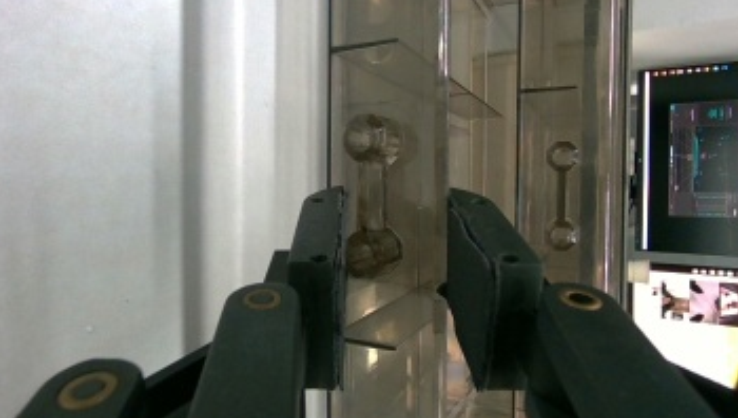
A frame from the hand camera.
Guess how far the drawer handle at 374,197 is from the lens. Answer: 4.1 inches.
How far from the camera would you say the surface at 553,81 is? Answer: 6.0 inches.
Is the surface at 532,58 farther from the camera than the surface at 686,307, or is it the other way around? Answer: The surface at 686,307.
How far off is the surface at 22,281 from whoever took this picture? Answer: 3.4 inches.
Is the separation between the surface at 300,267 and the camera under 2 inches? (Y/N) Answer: N.
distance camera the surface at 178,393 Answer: 2.6 inches.
